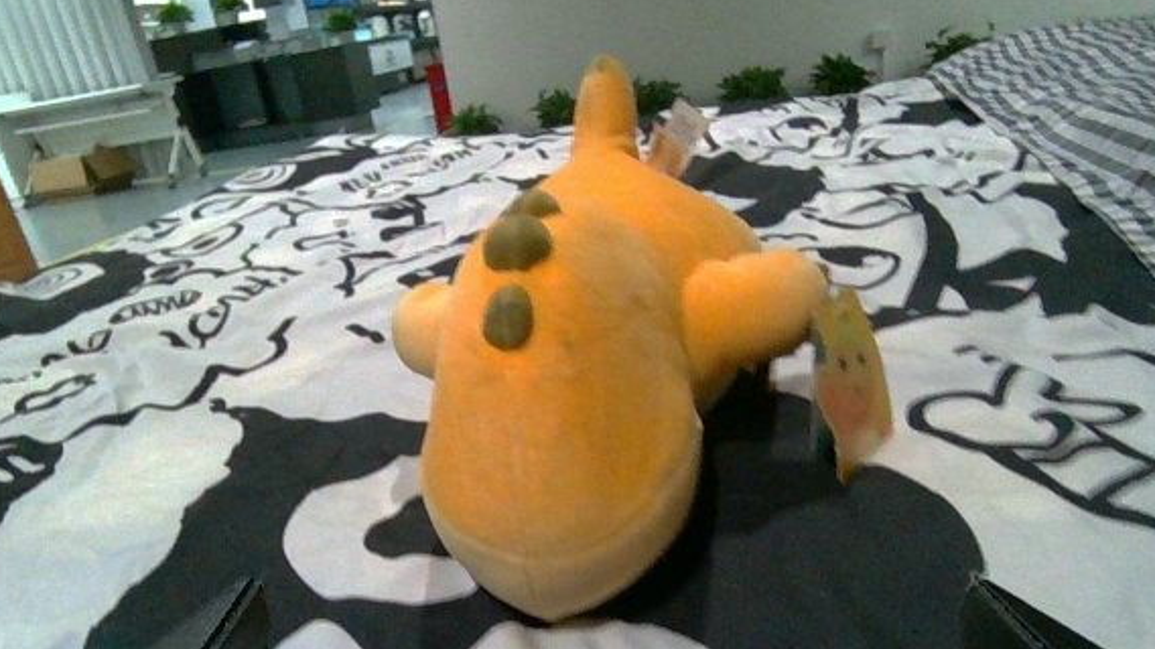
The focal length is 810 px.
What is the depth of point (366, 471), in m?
0.394
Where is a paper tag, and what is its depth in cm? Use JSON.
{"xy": [851, 370], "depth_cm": 32.9}
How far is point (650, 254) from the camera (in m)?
0.306
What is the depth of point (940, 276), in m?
0.508
